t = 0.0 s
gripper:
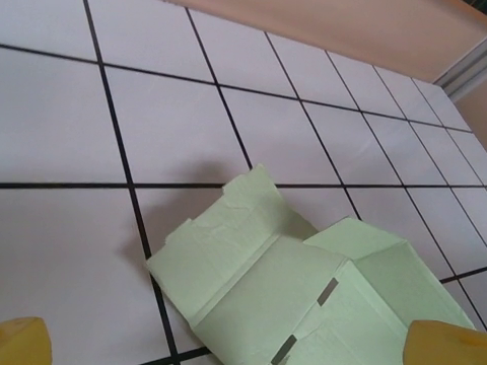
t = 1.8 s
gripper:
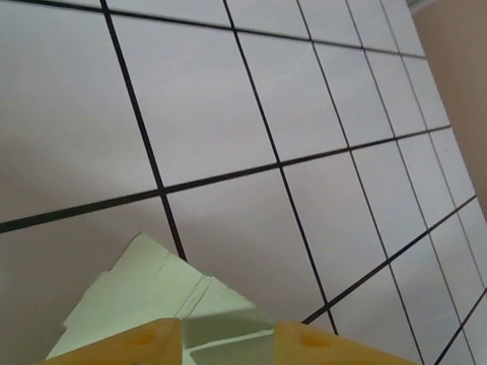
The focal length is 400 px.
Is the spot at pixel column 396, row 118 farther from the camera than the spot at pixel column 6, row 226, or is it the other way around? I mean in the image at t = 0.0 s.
the spot at pixel column 396, row 118
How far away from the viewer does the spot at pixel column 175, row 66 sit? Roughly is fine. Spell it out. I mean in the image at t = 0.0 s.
thirty-two centimetres
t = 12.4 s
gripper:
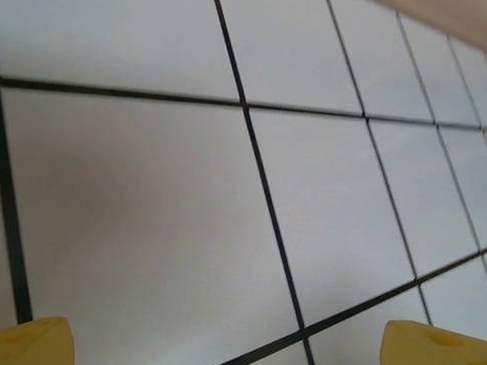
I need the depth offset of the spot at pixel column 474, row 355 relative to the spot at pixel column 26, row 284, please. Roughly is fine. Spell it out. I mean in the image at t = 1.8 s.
twenty-seven centimetres
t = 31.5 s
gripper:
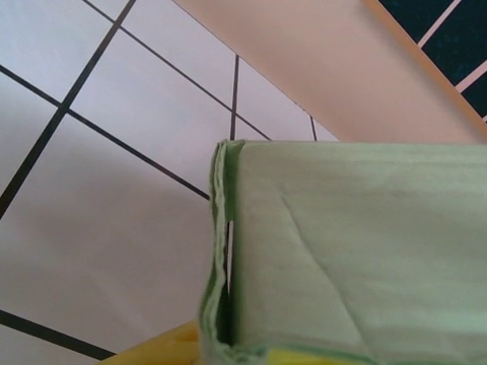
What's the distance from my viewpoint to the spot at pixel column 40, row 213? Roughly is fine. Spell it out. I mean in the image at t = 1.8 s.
sixteen centimetres
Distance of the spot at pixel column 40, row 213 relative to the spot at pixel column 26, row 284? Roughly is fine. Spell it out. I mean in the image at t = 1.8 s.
three centimetres
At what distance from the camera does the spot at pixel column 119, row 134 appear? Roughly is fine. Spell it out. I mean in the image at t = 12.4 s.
thirteen centimetres
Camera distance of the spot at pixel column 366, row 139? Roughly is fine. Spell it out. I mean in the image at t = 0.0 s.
forty-four centimetres
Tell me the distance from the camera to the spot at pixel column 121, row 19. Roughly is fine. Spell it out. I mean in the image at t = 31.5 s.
twenty-six centimetres
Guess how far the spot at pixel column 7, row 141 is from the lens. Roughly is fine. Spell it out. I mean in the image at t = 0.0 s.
twenty-one centimetres
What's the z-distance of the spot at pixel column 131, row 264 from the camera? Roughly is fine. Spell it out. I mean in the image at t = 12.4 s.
twelve centimetres
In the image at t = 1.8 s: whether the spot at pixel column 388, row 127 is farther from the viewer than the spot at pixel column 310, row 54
yes
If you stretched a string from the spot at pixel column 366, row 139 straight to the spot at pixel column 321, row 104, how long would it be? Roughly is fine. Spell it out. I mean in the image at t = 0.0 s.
six centimetres
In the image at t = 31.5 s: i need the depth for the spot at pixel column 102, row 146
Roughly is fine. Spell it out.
nineteen centimetres
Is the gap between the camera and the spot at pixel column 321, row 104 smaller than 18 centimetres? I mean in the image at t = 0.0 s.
no
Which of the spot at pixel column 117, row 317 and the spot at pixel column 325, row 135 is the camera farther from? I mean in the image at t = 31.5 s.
the spot at pixel column 325, row 135
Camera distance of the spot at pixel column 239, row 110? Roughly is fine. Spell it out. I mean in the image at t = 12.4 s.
eighteen centimetres
